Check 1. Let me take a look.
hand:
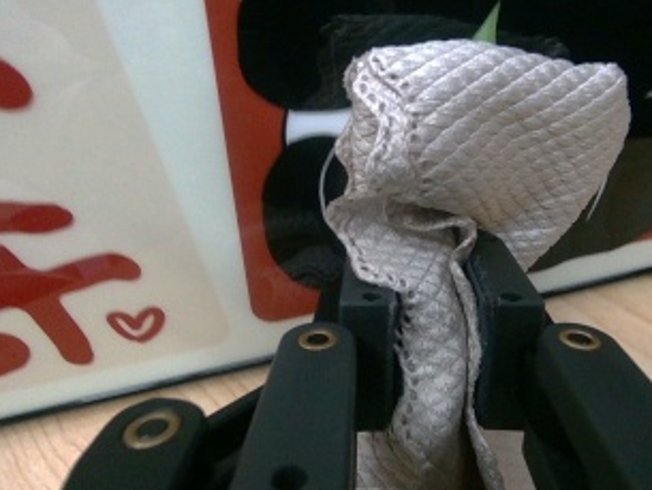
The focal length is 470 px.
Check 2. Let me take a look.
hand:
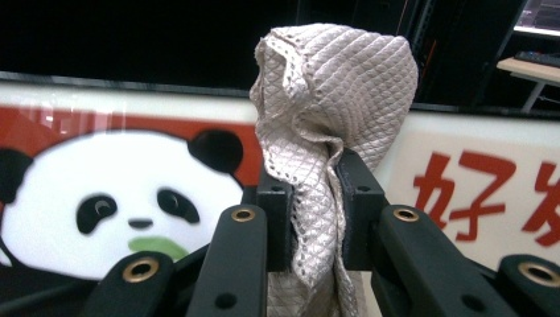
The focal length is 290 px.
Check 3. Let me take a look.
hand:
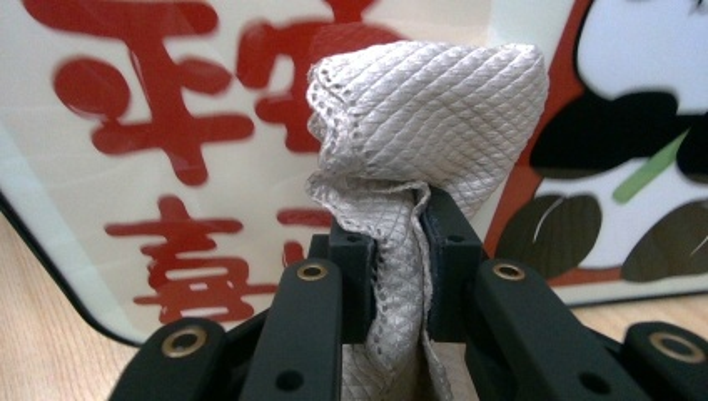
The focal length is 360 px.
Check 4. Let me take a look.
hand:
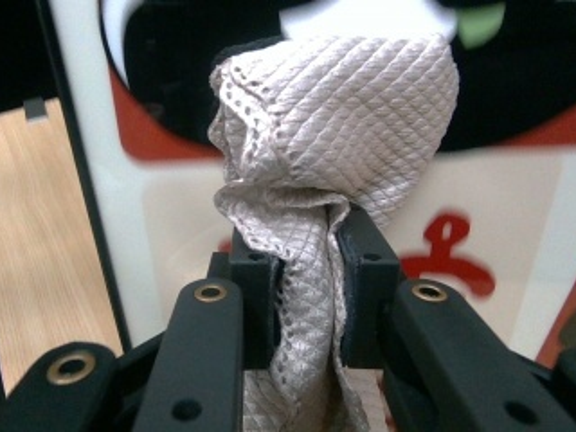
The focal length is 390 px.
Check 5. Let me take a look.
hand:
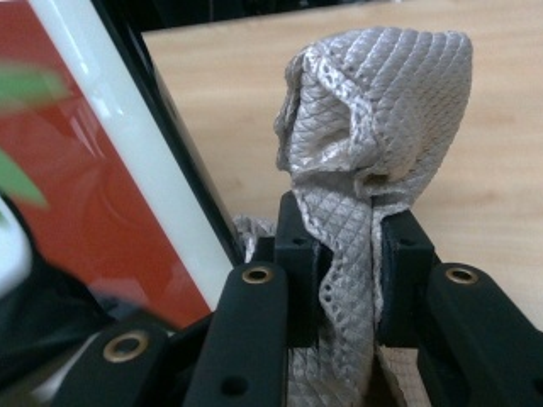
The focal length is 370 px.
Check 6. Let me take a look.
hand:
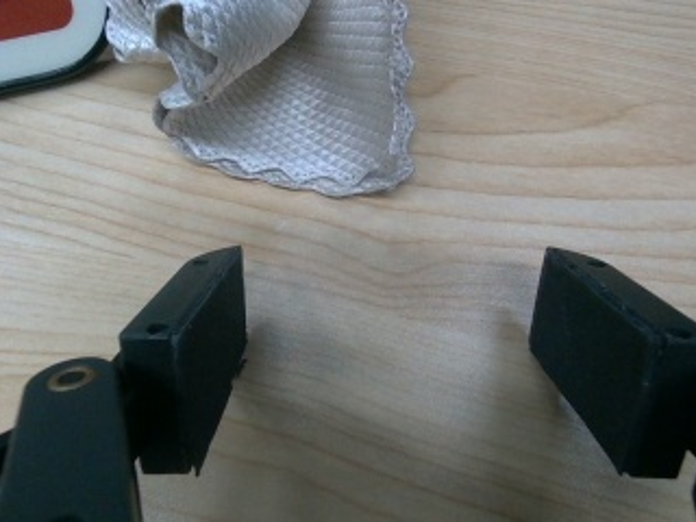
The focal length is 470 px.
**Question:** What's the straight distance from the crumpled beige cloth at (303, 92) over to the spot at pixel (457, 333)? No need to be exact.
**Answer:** 75 millimetres

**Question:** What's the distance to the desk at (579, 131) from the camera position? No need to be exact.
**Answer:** 137 millimetres

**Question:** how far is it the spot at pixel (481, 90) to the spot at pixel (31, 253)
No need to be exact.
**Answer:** 135 millimetres

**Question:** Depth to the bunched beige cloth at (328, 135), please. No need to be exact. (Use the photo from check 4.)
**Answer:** 81 millimetres

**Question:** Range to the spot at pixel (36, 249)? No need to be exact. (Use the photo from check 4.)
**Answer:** 270 millimetres

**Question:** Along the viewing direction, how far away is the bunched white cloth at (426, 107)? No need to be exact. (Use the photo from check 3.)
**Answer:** 79 millimetres

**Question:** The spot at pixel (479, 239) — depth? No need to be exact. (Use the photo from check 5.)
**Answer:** 150 millimetres

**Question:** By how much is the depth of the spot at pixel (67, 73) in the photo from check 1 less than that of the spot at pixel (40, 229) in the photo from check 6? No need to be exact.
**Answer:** 40 millimetres

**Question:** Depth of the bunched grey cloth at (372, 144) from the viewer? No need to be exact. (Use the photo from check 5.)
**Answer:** 79 millimetres

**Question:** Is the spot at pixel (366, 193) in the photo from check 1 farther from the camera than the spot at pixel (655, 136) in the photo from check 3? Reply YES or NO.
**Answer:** NO

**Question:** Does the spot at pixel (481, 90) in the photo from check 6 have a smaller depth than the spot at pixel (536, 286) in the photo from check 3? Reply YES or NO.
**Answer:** NO

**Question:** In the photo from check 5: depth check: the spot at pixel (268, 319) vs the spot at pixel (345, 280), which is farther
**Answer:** the spot at pixel (345, 280)

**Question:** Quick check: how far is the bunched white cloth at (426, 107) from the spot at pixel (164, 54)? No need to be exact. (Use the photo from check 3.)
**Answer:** 65 millimetres

